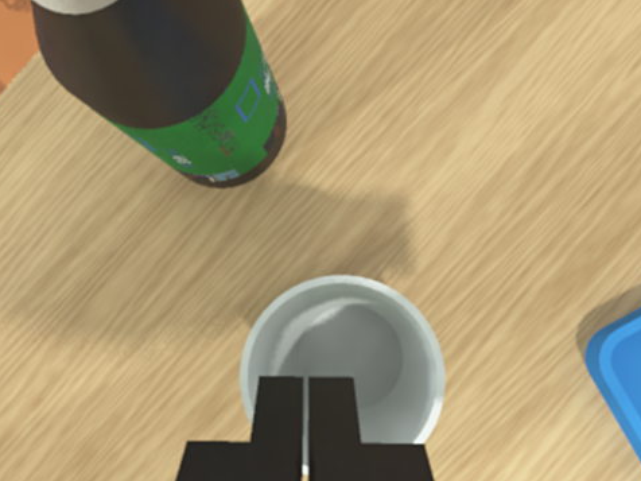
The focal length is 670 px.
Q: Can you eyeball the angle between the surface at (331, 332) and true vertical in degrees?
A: 90
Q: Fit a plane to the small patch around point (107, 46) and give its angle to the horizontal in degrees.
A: 66
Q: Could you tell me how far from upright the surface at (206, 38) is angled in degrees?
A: 24
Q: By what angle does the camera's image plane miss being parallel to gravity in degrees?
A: 82
